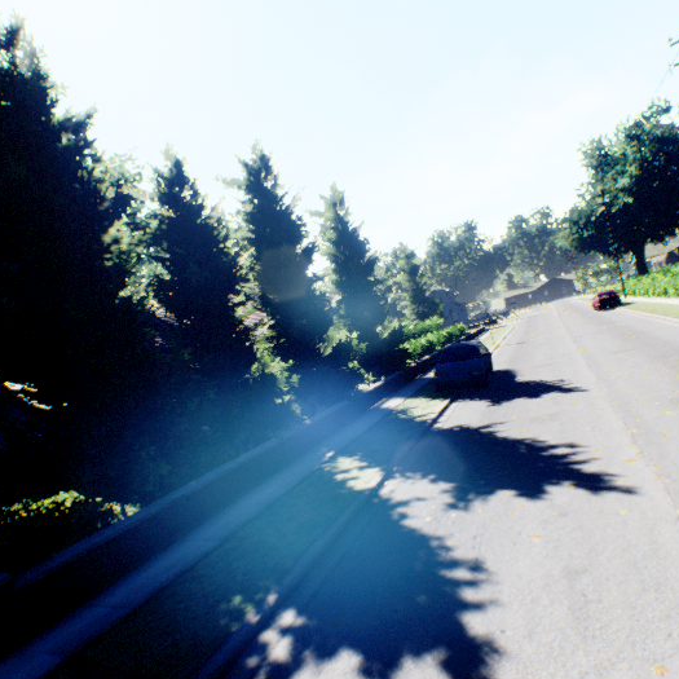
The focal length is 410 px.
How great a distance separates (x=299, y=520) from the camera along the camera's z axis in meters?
6.98

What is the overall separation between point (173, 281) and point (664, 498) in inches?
456

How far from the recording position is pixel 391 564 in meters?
5.12

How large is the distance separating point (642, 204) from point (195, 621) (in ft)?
251

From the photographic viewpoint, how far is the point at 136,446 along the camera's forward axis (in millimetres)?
7583

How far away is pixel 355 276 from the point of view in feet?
67.9

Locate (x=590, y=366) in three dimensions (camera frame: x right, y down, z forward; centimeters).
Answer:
(869, 97, 1417)

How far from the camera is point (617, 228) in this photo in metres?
58.2

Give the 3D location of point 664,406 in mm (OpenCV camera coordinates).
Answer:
(6655, 1396, 8330)

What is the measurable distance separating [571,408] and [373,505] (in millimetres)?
5843

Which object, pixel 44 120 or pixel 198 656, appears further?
pixel 44 120

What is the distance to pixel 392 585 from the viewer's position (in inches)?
185

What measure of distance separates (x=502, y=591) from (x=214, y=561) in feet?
14.0

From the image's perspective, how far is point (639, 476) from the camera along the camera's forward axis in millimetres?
5734

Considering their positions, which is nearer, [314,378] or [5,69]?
[5,69]

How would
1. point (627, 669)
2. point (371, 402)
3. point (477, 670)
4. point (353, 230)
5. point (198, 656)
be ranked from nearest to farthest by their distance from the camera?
point (627, 669) → point (477, 670) → point (198, 656) → point (371, 402) → point (353, 230)

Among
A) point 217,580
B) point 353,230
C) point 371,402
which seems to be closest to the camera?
point 217,580

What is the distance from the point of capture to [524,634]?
137 inches

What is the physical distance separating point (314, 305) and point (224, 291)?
446 cm

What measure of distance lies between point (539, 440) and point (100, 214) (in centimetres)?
1018

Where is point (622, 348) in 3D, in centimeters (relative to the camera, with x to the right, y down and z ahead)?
(1111, 39, 1608)

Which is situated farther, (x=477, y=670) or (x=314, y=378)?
(x=314, y=378)

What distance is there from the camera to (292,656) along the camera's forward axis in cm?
395
